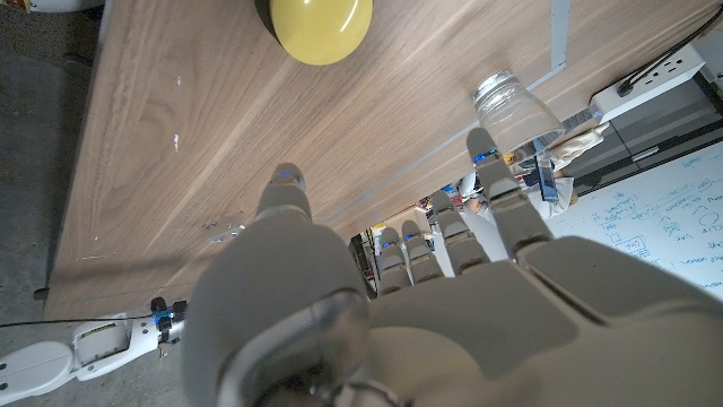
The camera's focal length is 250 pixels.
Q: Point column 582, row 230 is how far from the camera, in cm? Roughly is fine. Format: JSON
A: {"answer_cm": 171}
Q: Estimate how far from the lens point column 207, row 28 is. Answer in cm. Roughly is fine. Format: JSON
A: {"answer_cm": 19}
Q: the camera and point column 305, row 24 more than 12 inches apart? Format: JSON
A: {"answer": false}
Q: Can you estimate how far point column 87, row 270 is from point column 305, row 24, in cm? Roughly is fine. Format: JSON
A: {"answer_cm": 62}
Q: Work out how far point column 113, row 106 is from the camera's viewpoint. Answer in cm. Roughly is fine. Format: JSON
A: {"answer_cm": 22}
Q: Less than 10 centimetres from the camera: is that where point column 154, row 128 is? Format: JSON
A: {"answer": false}
